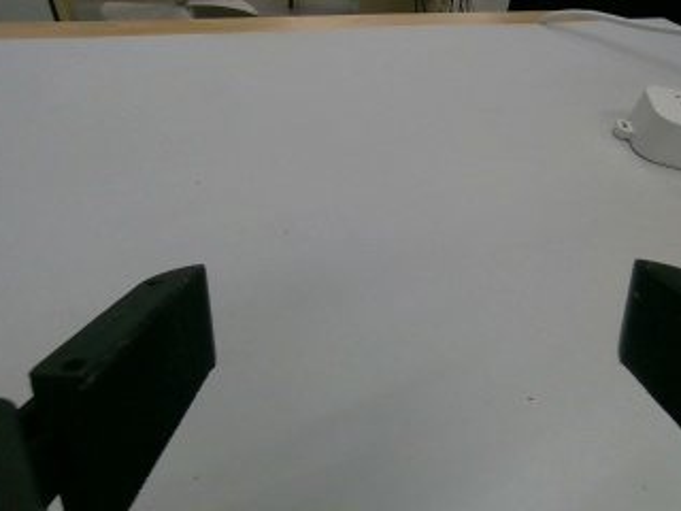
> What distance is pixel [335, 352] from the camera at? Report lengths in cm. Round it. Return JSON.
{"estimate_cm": 19}
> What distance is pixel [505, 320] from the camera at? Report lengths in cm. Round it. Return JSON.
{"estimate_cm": 20}
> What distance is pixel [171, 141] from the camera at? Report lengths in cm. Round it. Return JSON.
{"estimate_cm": 28}
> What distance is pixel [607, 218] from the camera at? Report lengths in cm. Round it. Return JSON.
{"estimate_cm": 26}
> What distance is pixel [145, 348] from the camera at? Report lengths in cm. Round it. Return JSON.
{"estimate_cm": 7}
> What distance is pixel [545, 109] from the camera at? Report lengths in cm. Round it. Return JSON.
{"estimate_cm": 36}
